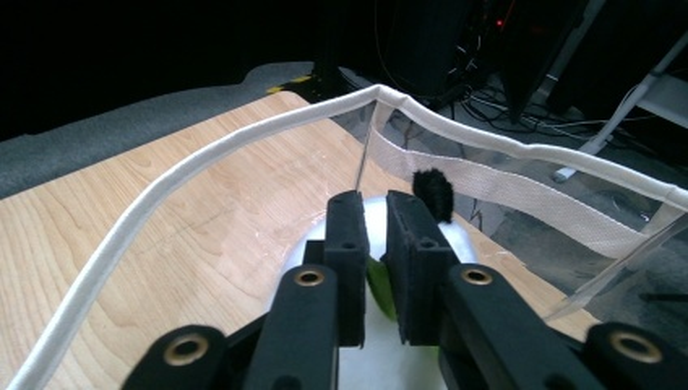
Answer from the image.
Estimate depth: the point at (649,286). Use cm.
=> 114.3 cm
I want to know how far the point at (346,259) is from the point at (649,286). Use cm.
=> 148.9 cm
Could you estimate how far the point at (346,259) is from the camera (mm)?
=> 78 mm
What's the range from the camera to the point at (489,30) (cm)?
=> 166.8 cm
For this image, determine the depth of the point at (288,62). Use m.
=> 1.606 m
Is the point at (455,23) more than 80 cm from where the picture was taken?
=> yes
